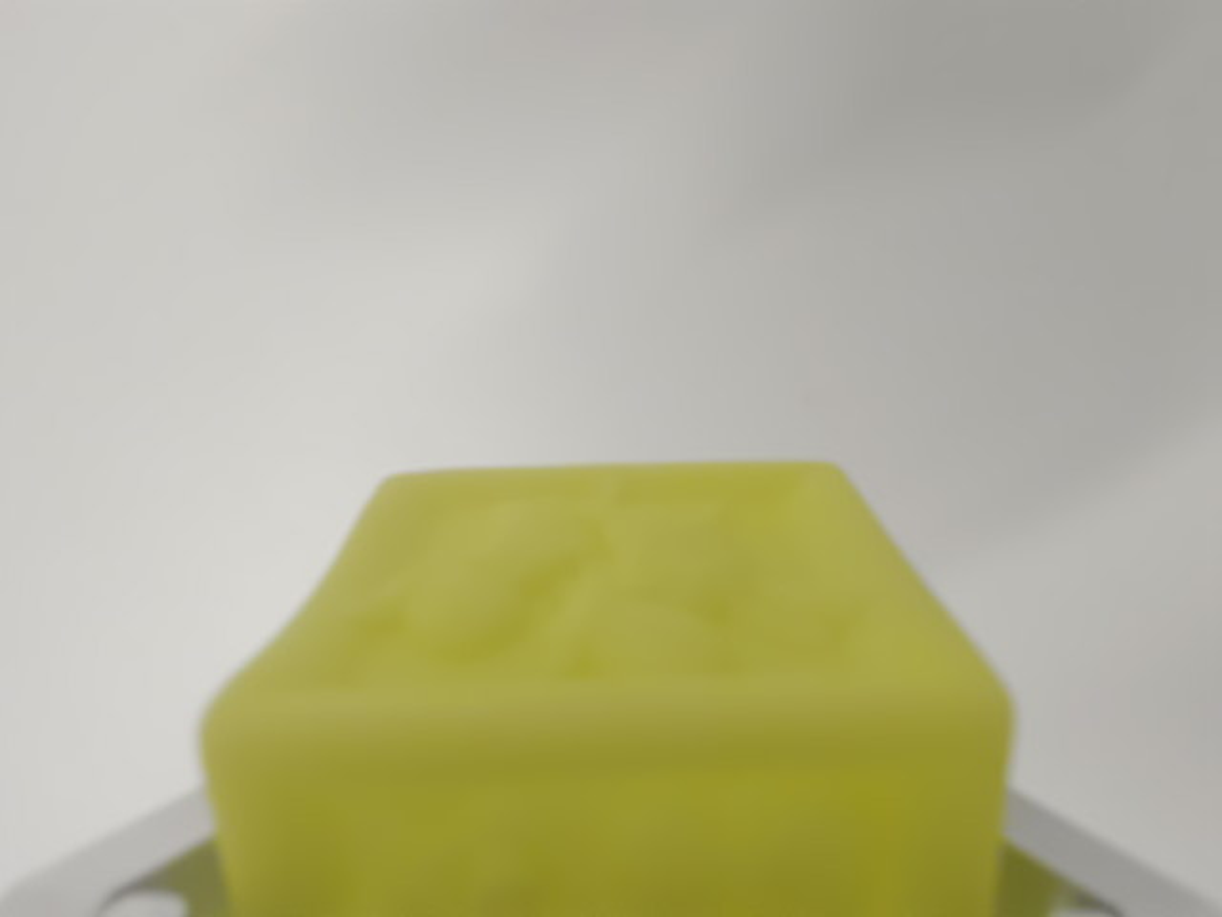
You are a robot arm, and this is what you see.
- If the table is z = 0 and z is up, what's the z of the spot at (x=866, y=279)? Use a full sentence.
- Relative to the table, the height of the spot at (x=866, y=279) is 0.0cm.
